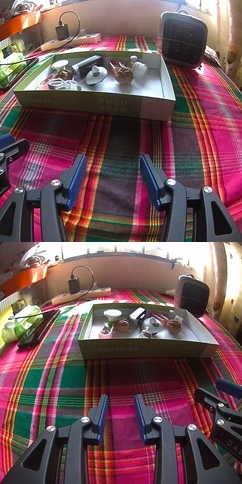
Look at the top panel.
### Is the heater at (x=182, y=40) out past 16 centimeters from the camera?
yes

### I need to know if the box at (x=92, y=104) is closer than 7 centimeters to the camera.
no

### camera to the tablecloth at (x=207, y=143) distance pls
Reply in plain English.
Its depth is about 13.6 centimeters.

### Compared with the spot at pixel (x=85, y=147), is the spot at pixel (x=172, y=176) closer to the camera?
yes

